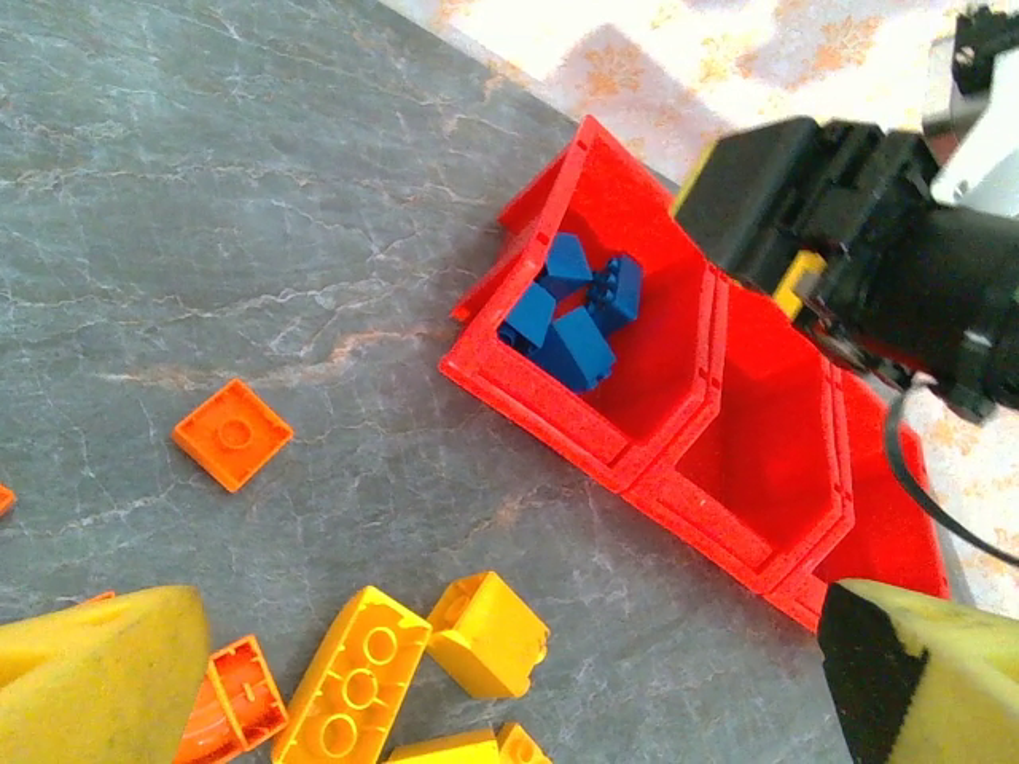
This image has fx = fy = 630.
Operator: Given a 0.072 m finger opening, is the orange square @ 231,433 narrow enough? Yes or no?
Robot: Yes
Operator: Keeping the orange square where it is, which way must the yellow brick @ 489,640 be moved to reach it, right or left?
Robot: left
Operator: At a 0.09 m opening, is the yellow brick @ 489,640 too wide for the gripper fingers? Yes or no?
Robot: No
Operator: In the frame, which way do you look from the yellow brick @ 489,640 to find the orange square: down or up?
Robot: up
